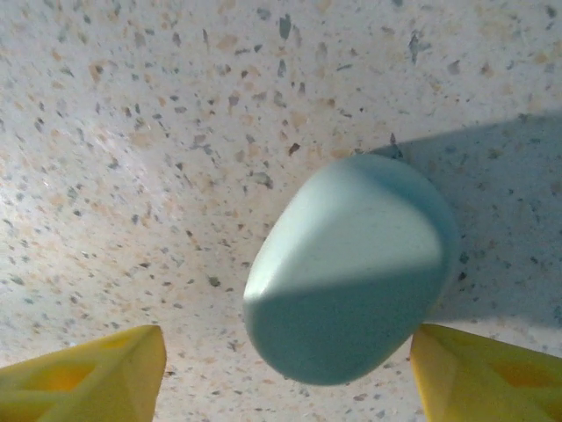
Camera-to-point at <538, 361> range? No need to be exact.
~68 mm
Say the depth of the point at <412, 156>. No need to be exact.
~89 mm
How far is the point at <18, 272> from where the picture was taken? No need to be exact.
~117 mm
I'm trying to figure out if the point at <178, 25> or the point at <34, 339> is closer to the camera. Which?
the point at <178, 25>
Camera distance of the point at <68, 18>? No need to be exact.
~89 mm
